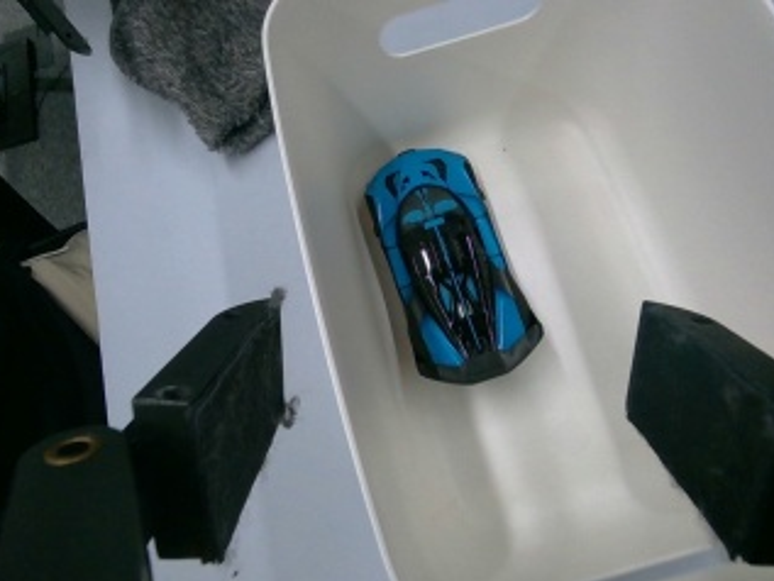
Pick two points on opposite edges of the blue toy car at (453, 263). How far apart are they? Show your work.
Physical size ≈ 6.3 cm
Endpoints: (396, 288), (499, 243)
Size in the image = √((499 - 396)² + (288 - 243)²) = 112 px
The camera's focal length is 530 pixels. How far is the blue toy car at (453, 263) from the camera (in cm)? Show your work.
Depth = focal length · physical size / size in the image = 530 · 6.3 / 112 = 29.8 cm
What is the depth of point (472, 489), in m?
0.288
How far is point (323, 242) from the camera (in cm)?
20.8
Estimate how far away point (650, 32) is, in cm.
26.4
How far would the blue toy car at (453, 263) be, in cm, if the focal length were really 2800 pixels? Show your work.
Depth = focal length · physical size / size in the image = 2800 · 6.3 / 112 = 157.5 cm
